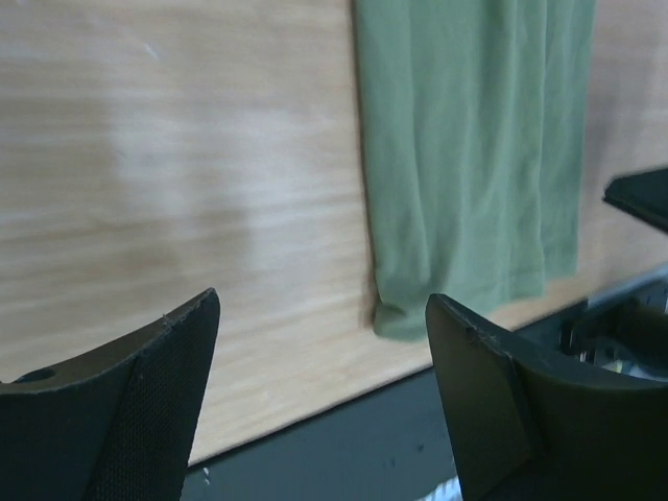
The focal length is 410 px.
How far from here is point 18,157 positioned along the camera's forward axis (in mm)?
148

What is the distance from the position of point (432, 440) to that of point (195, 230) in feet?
0.777

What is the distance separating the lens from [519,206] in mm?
297

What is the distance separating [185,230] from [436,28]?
0.586 feet

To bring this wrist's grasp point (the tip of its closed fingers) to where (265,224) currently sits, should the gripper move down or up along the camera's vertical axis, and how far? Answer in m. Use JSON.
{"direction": "up", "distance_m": 0.032}

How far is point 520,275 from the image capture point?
1.007ft

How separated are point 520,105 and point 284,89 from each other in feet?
0.592

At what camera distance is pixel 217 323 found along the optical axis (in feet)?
0.476

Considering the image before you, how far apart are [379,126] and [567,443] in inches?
7.43

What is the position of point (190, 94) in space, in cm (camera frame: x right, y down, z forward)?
(-6.2, -6.8, 17.4)

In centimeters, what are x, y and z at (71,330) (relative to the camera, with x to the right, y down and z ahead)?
(-10.9, 3.2, 16.8)

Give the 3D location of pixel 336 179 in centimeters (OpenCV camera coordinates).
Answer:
(0.1, -4.0, 22.1)

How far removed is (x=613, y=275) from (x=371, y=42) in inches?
14.01

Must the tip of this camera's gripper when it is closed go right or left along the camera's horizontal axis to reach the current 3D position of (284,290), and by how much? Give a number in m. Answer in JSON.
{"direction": "left", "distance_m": 0.023}

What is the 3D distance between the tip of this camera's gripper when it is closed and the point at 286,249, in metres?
0.070

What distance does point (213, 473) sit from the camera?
0.214 meters

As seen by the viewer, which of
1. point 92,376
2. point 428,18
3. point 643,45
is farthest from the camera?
point 643,45

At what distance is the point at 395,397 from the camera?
0.276m

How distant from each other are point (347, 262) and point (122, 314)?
0.117 meters

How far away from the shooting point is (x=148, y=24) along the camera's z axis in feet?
0.528

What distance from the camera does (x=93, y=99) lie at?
0.156 m

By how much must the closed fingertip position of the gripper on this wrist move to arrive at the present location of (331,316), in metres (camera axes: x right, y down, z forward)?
(0.001, 0.019, 0.087)

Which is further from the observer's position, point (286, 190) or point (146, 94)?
point (286, 190)

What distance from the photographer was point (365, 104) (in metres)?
0.218

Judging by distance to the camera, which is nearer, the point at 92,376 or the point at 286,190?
the point at 92,376

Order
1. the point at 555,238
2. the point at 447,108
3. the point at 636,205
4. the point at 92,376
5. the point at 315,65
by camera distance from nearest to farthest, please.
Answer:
1. the point at 92,376
2. the point at 315,65
3. the point at 447,108
4. the point at 636,205
5. the point at 555,238

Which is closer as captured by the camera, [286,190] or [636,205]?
[286,190]
